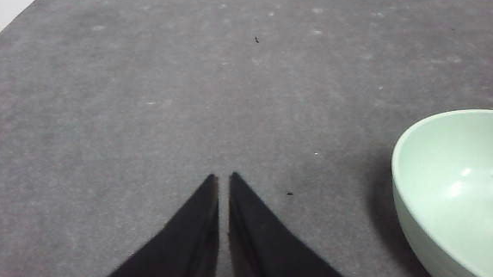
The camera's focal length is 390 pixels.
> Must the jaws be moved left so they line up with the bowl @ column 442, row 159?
no
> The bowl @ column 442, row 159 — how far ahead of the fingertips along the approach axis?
116 millimeters ahead.
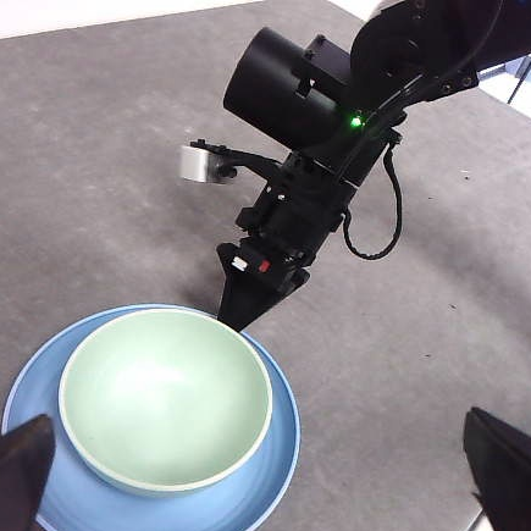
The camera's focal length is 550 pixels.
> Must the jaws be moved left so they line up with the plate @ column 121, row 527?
yes
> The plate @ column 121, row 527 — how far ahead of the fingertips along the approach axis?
150 millimeters ahead.
